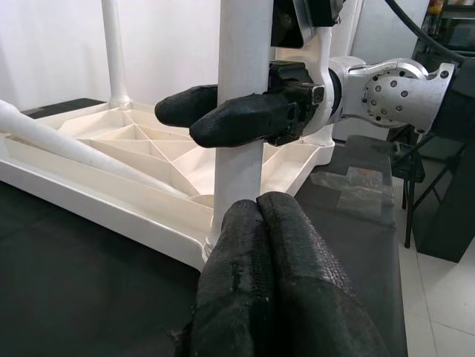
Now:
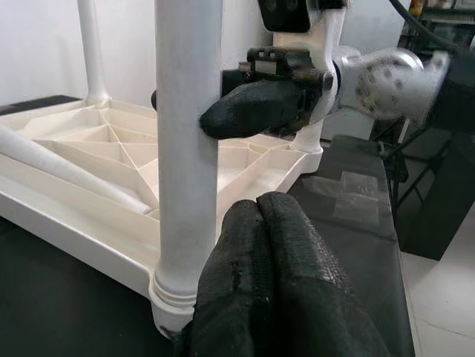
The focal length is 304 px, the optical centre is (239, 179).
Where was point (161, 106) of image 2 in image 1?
moved
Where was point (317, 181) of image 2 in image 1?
[325, 175]
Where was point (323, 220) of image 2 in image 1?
[327, 210]
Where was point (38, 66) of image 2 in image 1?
[66, 72]
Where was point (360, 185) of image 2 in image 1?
[366, 179]
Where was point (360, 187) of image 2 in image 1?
[366, 181]
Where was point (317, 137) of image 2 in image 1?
[324, 133]
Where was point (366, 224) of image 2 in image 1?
[368, 214]
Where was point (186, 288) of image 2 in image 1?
hidden
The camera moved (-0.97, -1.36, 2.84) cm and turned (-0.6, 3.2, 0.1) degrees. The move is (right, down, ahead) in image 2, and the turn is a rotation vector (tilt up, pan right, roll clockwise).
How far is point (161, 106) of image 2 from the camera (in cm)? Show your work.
Match in image 1: it moved, so can't triangulate
Depth ≈ 14.4 cm
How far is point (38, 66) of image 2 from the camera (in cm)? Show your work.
Match in image 1: (66, 72)
Lens distortion: small
Without the rotation = (66, 72) rotated by (0.6, -3.2, -0.1) degrees = (42, 65)
Shift in x = 42 - 38 = 4 px, too small to triangulate
Depth ≈ 67.1 cm
